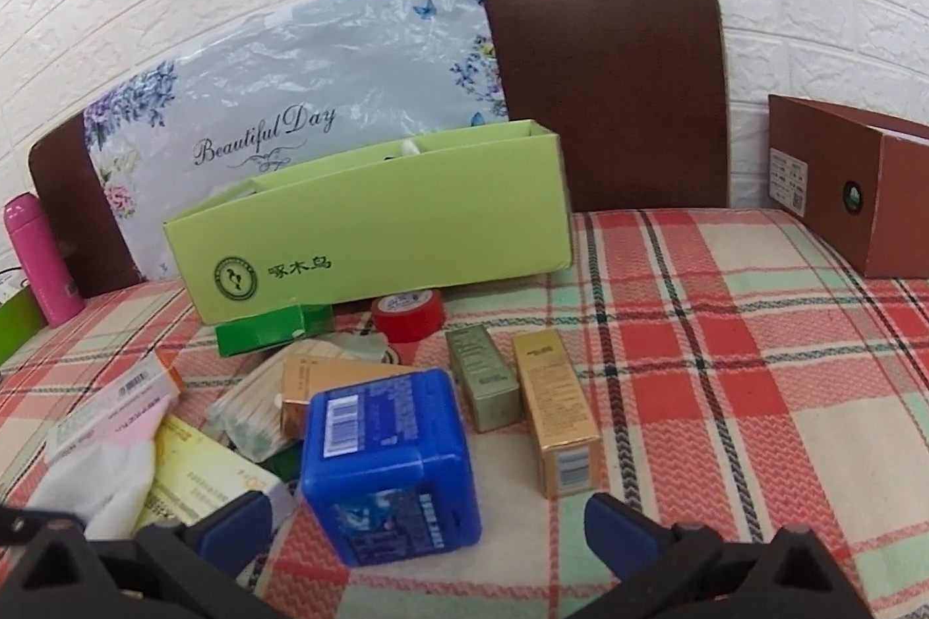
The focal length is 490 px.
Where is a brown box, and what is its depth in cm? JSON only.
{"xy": [569, 449], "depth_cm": 18.0}
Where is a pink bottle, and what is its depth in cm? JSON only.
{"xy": [30, 235], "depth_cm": 48.4}
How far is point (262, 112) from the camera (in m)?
0.42
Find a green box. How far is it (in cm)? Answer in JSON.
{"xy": [357, 223], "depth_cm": 29.8}
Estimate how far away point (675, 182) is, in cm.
39.0
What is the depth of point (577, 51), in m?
0.34
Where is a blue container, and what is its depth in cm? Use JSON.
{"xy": [386, 473], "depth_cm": 15.4}
